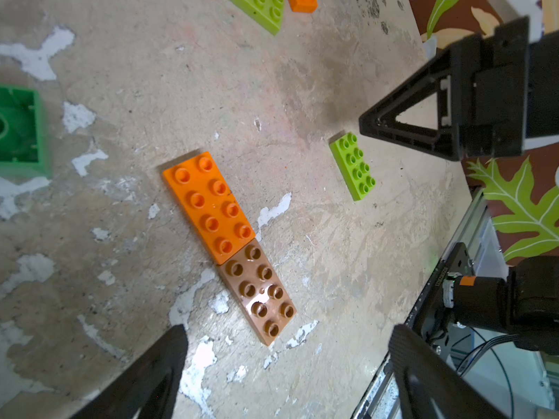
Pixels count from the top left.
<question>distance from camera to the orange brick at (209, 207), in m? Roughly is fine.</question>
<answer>The orange brick at (209, 207) sits about 0.15 m away.</answer>
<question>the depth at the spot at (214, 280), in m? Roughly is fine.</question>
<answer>Maybe 0.16 m.</answer>
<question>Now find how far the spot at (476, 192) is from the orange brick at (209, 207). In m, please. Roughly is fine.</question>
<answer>Roughly 0.59 m in a straight line.</answer>
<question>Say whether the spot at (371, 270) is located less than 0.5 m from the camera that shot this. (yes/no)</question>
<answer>yes</answer>
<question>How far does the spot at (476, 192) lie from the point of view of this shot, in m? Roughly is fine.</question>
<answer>Maybe 0.49 m.</answer>
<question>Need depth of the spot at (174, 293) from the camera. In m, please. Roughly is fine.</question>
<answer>It's 0.15 m away.</answer>
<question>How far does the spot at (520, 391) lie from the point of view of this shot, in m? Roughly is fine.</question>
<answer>Around 0.46 m.</answer>
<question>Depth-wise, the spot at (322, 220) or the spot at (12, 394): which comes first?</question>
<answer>I'd say the spot at (12, 394).</answer>
